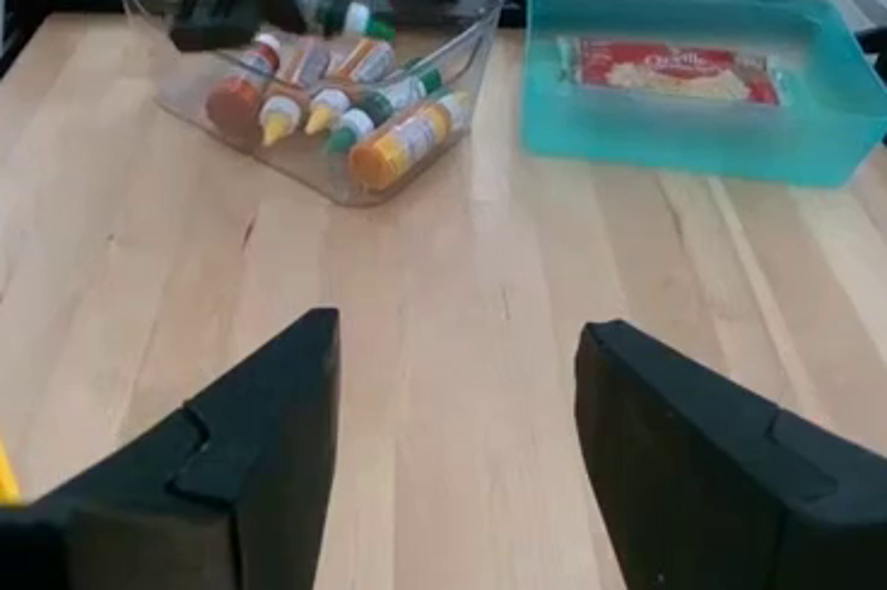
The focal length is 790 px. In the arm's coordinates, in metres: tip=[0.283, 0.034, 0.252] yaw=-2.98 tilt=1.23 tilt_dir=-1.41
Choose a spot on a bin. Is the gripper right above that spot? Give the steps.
Bin: pixel (345, 143)
Where the gripper would land: below the image
Offset right in the image ~ -0.042 m
Offset up in the image ~ 0.365 m
Image right, in the arm's axes = (cos(yaw), sin(yaw)) = (cos(-2.98), sin(-2.98)) = (-0.987, -0.161)
Image up, in the arm's axes = (-sin(yaw), cos(yaw)) = (0.161, -0.987)
Move = offset right * image right + offset up * image up = -0.042 * (-0.987, -0.161) + 0.365 * (0.161, -0.987) = (0.100, -0.353) m
New position = tip + move = (0.283, 0.034) + (0.100, -0.353) = (0.383, -0.319) m
Length of the move = sqrt(0.100**2 + (-0.353)**2) = 0.367 m
Lined up (within 0.02 m)? 0.367 >= 0.02, so no
